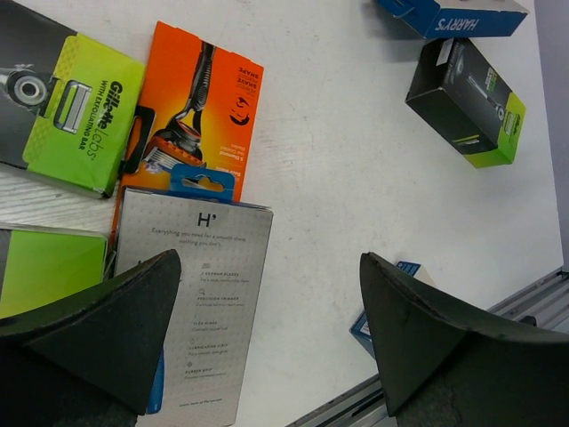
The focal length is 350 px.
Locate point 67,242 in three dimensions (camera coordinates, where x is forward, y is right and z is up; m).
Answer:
(0.186, -0.115, -0.013)

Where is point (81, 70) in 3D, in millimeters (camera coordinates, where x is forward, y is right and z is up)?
(228, -133, 97)

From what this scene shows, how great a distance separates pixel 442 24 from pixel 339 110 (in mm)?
145

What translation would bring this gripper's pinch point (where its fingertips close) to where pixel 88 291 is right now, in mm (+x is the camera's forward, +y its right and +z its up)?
(-51, -50, -4)

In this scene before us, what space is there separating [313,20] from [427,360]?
40.1 cm

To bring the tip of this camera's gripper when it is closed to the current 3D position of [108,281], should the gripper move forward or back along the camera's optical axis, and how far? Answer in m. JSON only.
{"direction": "back", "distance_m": 0.044}

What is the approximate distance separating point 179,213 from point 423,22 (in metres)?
0.339

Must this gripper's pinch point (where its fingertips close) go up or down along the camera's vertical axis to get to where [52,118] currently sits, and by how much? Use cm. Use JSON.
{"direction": "up", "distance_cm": 8.0}

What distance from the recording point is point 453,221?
0.511m

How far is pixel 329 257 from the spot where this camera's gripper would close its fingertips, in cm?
25.5

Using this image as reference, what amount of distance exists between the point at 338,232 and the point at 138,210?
233 millimetres

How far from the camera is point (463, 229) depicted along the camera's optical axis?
1.716ft

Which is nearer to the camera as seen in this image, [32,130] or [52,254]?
[52,254]

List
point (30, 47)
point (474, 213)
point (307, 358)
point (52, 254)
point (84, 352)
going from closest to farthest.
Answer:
point (84, 352) < point (52, 254) < point (30, 47) < point (307, 358) < point (474, 213)

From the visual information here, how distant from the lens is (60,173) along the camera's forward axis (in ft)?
0.725

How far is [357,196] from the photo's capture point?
418mm

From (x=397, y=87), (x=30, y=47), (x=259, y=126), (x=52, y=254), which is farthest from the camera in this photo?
(x=397, y=87)

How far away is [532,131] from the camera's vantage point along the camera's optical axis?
0.638 meters

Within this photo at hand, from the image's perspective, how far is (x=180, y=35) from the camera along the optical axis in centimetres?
29.1

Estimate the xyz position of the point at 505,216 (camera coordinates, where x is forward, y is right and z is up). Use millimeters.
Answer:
(583, 375, 1)

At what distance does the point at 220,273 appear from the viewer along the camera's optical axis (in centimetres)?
27.2

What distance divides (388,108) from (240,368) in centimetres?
35.3

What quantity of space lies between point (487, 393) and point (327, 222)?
0.336m

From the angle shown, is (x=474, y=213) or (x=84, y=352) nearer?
(x=84, y=352)

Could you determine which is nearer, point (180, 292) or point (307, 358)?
point (180, 292)

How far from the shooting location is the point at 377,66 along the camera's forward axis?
440mm

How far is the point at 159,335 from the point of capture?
0.126 metres
